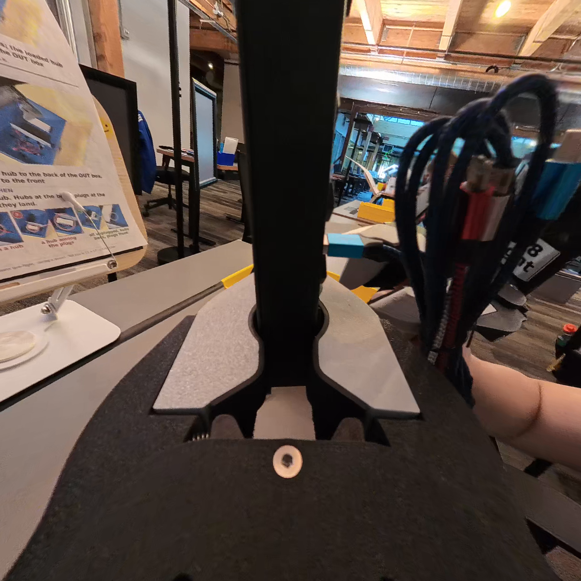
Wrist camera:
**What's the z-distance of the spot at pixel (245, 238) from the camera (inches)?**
55.4

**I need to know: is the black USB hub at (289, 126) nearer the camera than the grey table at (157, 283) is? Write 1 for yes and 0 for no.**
1

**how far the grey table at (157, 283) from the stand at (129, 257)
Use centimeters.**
21.1

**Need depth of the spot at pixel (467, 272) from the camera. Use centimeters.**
8.5

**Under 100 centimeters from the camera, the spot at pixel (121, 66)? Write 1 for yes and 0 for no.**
0

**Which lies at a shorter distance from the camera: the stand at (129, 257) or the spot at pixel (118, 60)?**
stand at (129, 257)

